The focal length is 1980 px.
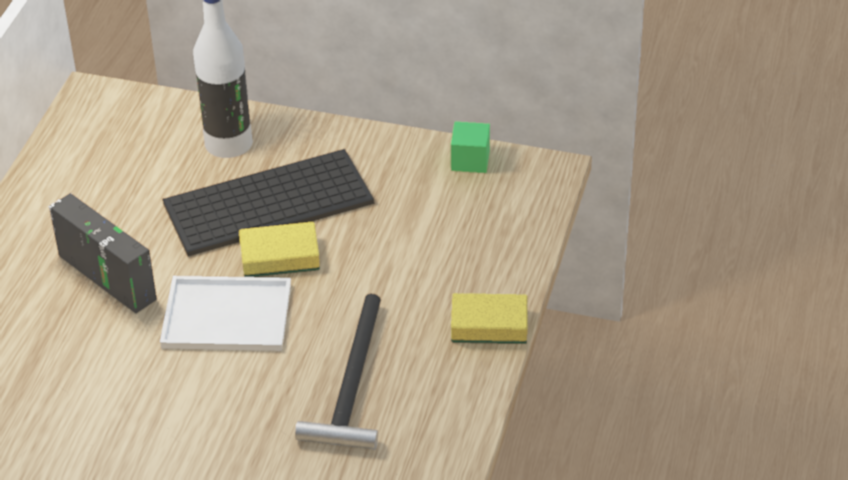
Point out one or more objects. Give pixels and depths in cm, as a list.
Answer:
- cube (470, 147): 306.7 cm

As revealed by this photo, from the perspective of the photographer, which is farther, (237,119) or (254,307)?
(237,119)

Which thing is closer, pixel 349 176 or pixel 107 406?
pixel 107 406

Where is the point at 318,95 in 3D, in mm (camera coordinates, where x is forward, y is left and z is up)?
(3682, 196, 268)

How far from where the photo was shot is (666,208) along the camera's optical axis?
4.104m

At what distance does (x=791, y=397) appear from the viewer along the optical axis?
12.191 ft

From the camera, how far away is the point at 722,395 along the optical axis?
3723 millimetres

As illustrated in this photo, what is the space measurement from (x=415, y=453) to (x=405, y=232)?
43.9cm

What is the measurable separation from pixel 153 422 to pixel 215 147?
56.2 centimetres

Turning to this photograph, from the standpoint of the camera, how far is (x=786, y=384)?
374.0 centimetres

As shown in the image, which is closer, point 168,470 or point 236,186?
point 168,470

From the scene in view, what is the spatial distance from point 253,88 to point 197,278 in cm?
86.1

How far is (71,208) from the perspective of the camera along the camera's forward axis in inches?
114.41

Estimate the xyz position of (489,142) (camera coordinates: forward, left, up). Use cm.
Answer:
(311.6, -10.3, 15.3)

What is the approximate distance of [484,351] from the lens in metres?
2.822

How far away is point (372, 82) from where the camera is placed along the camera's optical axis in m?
3.624

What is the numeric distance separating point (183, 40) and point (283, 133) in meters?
0.581

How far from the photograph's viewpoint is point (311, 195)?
304.6 centimetres
